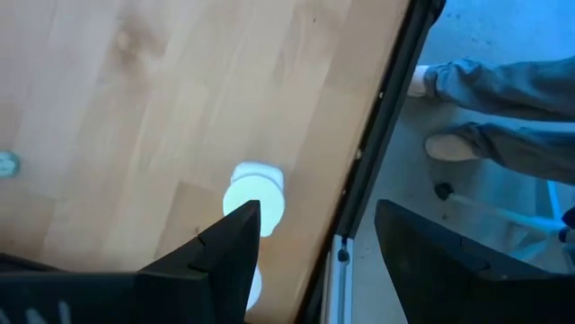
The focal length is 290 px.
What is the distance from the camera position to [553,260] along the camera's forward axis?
110.9cm

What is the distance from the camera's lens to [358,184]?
0.275m

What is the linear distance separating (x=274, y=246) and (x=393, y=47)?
0.219m

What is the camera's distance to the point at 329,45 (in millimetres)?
266

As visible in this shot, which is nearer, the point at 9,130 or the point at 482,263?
the point at 482,263

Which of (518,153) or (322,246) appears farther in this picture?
(518,153)

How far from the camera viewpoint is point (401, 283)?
8.3cm

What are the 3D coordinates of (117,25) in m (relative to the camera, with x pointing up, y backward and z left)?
(0.120, -0.249, 0.150)

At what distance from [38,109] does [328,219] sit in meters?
0.274

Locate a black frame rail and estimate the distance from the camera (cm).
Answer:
(368, 180), 27.5 cm

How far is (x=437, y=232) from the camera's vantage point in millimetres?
77

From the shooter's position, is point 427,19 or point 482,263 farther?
point 427,19

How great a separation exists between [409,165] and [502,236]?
0.506 m

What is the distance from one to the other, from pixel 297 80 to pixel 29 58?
0.230 meters

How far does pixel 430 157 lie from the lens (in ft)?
3.692

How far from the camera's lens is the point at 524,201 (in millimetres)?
1166

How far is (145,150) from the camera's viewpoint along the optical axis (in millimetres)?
258

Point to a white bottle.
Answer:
[256, 194]

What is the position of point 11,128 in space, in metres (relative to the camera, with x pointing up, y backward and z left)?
(0.032, -0.247, 0.239)
